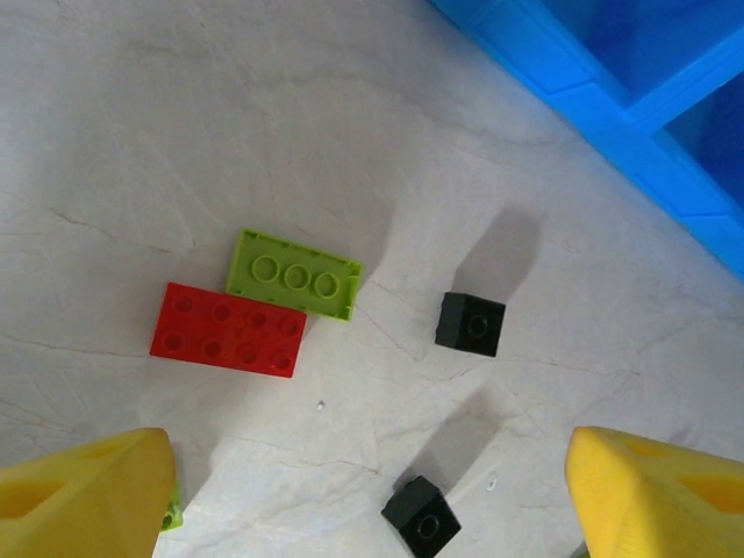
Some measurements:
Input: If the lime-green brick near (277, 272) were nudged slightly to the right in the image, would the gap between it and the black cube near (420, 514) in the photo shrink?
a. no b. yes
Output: b
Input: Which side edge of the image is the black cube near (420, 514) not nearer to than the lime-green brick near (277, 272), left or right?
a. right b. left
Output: b
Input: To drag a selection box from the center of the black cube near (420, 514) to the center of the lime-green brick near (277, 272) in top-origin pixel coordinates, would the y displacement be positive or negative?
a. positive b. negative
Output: b
